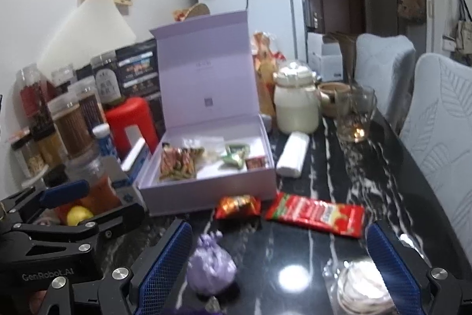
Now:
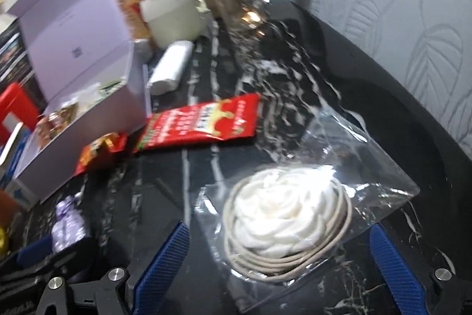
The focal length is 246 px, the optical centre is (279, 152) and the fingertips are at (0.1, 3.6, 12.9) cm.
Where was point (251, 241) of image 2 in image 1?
[355, 295]
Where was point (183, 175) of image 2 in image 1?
[310, 248]
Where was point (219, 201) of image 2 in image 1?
[334, 270]
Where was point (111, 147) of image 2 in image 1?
[253, 209]
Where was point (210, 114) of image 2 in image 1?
[331, 212]
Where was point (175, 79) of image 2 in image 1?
[300, 170]
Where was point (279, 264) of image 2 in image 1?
[365, 309]
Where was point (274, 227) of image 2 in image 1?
[369, 290]
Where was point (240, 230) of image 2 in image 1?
[349, 289]
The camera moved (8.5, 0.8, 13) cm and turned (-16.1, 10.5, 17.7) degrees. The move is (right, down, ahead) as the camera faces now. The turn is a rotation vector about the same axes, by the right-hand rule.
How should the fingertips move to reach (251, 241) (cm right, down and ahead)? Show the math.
Same point in image 1: (355, 295)
Lens distortion: too large to triangulate
Depth by eye ≈ 13.1 cm
Right of the camera ≈ -1.6 cm
Down from the camera ≈ 5.0 cm
From the fingertips = (right, down, depth) - fingertips = (-1.6, 5.0, 13.1) - (0.1, 3.6, 12.9) = (-1.7, 1.4, 0.2) cm
Between the fingers? maybe
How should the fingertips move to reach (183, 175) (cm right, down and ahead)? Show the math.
Same point in image 1: (310, 248)
Lens distortion: too large to triangulate
Depth by eye ≈ 19.4 cm
Right of the camera ≈ -8.0 cm
Down from the camera ≈ 1.9 cm
From the fingertips = (right, down, depth) - fingertips = (-8.0, 1.9, 19.4) - (0.1, 3.6, 12.9) = (-8.1, -1.7, 6.5) cm
Between the fingers? no
